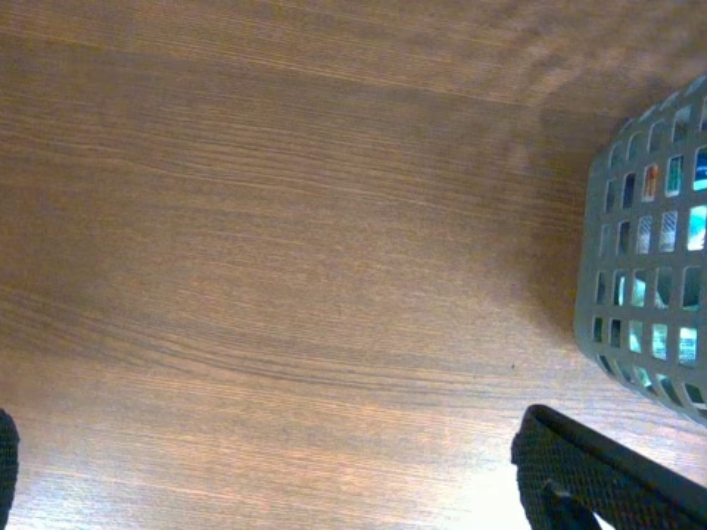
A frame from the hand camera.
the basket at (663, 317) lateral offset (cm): 24.1 to the right
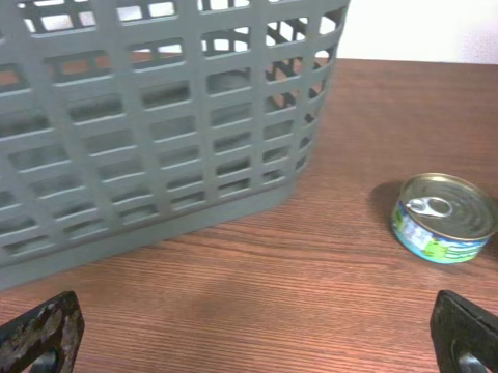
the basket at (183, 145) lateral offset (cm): 4.9 to the left
